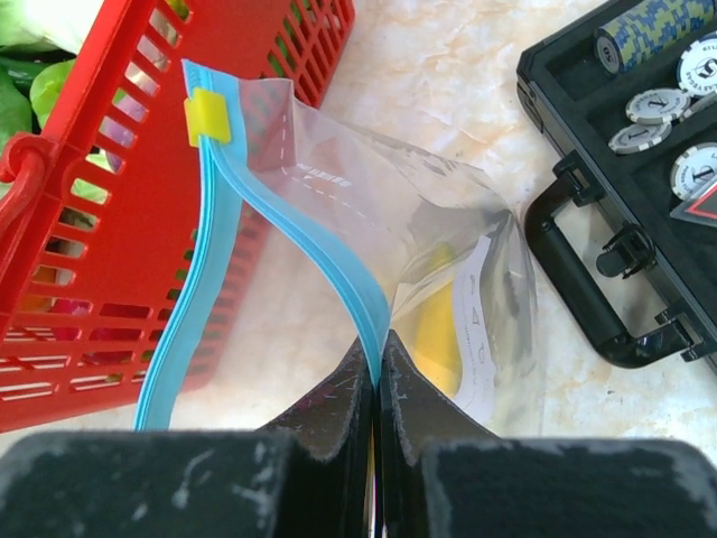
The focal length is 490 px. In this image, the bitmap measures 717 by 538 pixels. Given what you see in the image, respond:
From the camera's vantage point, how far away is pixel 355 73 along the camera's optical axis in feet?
1.51

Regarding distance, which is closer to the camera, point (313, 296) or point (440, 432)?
point (440, 432)

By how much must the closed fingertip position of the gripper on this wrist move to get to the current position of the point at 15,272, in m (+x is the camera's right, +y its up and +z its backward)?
(-0.157, 0.020, -0.072)

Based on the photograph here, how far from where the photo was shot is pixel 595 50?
0.35 metres

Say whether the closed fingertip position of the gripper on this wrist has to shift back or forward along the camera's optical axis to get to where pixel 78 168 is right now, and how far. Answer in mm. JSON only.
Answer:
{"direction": "forward", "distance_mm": 89}

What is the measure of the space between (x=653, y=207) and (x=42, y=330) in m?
0.36

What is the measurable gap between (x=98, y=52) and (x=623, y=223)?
0.31 meters

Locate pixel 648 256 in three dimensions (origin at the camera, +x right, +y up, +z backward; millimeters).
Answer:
(182, 8, -291)

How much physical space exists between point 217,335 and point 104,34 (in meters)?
0.26

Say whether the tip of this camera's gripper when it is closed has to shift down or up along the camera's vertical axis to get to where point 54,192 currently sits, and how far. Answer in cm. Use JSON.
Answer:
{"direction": "up", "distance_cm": 5.6}

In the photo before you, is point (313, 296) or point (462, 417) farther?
point (313, 296)

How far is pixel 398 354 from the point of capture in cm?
12.1

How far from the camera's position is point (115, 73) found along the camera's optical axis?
235 millimetres

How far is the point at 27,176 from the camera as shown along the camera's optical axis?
208mm

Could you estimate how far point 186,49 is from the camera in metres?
0.28

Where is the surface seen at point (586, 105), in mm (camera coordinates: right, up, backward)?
(161, 115, -330)

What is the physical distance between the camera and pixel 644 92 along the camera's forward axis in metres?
0.33

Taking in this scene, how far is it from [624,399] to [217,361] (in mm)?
330

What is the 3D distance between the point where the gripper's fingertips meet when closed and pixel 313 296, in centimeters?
27.7

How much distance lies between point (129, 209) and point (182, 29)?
10.5 centimetres

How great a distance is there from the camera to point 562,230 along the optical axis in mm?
363

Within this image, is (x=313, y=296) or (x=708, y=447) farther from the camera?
(x=313, y=296)

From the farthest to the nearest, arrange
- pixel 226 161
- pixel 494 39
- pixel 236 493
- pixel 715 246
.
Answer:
pixel 494 39, pixel 715 246, pixel 226 161, pixel 236 493

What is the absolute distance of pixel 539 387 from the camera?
34.1 cm

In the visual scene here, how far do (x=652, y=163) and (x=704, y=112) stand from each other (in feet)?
0.15

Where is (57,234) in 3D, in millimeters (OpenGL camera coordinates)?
(-146, 17, -245)

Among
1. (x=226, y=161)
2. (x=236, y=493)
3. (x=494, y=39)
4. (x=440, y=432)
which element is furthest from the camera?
(x=494, y=39)
